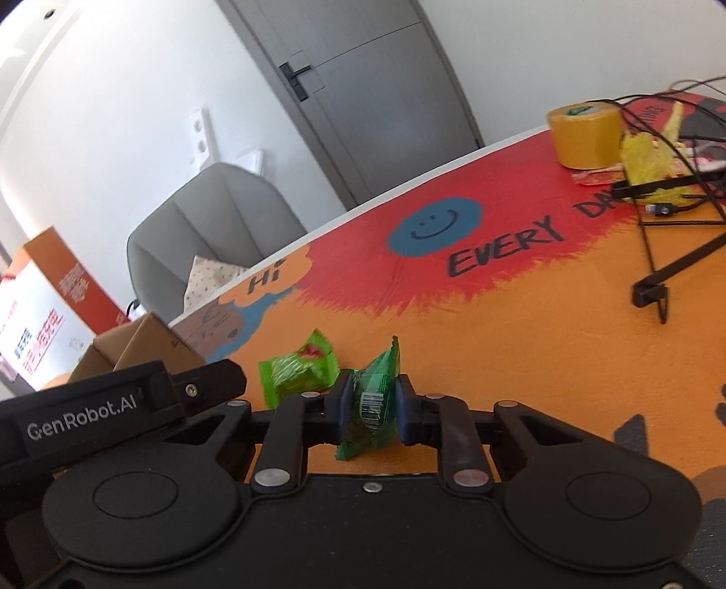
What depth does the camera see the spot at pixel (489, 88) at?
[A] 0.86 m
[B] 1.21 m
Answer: B
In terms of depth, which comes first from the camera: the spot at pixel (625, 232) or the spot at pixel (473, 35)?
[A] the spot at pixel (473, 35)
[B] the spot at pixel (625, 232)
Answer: B
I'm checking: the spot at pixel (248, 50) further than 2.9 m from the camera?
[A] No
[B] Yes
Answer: A
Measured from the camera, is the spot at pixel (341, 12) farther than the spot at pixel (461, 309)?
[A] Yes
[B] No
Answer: A
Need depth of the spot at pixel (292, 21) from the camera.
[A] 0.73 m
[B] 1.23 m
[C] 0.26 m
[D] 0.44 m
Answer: B
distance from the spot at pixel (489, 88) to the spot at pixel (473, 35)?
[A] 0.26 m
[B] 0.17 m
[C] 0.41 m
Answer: A
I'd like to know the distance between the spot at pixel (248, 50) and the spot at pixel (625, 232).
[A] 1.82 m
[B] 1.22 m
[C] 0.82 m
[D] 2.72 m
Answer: A
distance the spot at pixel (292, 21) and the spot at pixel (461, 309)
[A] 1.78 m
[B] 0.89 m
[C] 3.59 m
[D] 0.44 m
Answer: A
